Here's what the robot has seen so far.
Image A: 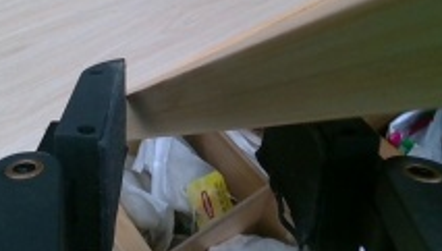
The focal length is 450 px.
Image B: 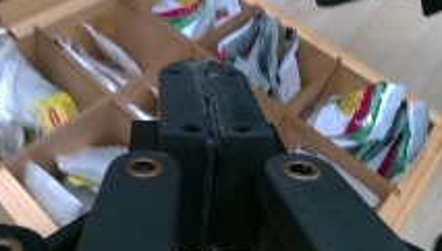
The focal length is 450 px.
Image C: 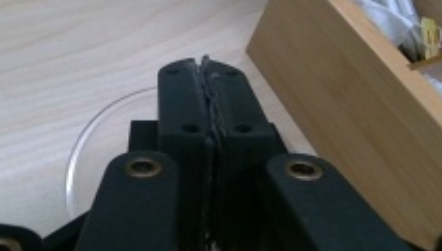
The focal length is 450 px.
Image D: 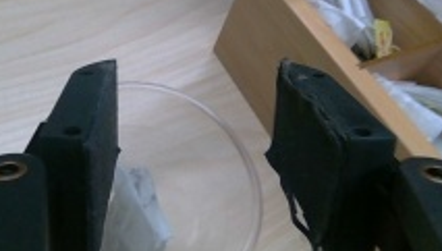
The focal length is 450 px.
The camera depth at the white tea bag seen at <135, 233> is 15.7 cm.
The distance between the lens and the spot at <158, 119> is 15.3 cm.
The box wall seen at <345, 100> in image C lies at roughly 23.0 cm from the camera.
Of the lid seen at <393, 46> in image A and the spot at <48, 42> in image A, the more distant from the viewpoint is the spot at <48, 42> in image A.
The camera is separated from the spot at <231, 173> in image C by 8.3 cm.
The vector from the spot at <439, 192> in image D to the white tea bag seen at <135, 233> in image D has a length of 10.9 cm.
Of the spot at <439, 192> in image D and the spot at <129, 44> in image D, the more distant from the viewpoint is the spot at <129, 44> in image D.
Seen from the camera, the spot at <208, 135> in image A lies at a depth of 25.7 cm.
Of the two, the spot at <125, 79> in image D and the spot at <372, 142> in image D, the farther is the spot at <125, 79> in image D.
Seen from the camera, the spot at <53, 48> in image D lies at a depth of 25.9 cm.
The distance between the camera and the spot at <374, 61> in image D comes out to 21.8 cm.
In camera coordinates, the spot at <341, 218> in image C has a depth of 6.5 cm.
